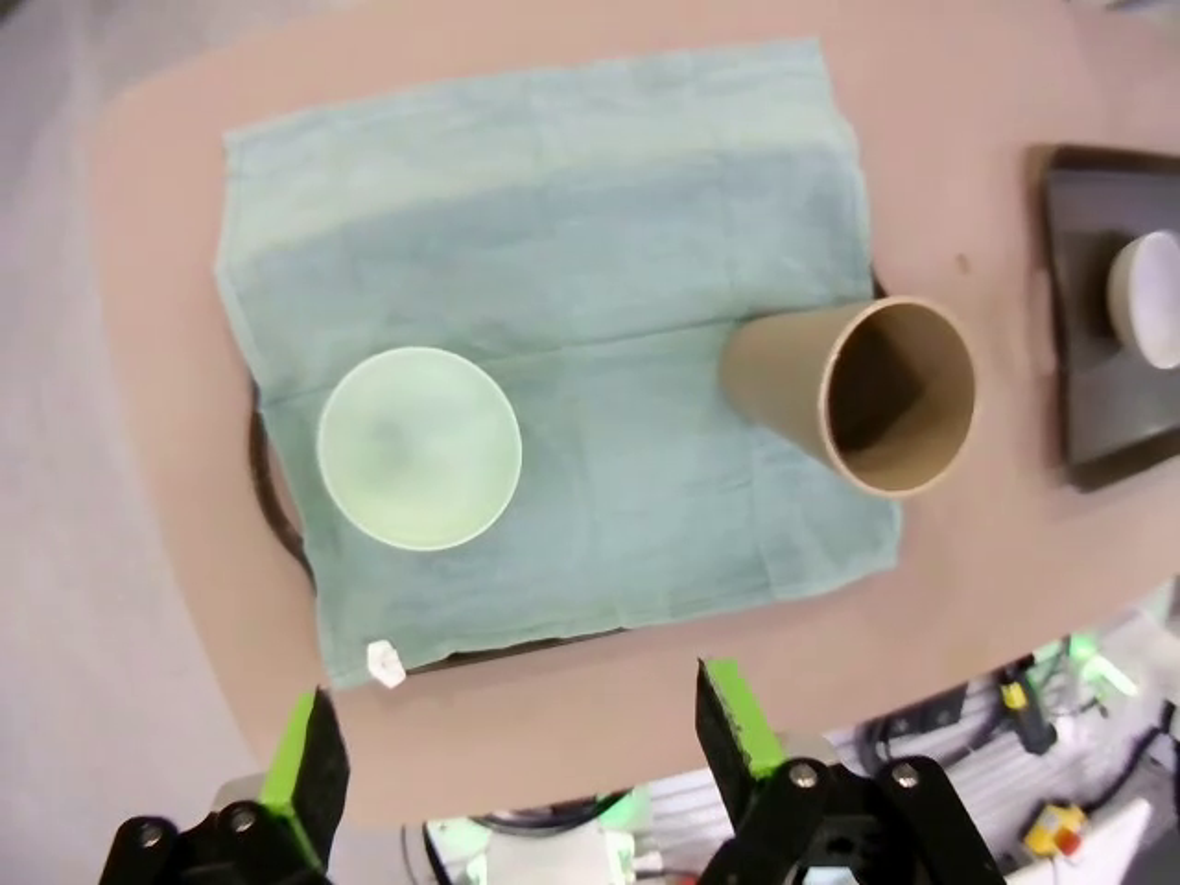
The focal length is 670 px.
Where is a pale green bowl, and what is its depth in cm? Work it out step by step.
Location: (419, 448)
Opposite edges: (316, 448), (520, 448)
Span in pixels = 520 - 316 = 204 px
Real span: about 12.3 cm
Distance from the camera = focal length * real span / span in pixels = 670 * 12.3 / 204 = 40.4 cm
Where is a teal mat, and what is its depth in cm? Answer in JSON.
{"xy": [554, 259], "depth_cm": 38.9}
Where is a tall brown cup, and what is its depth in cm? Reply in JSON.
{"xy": [867, 397], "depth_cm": 36.4}
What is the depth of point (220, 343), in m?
0.392
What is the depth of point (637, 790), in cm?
65.4
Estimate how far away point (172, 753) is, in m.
1.317
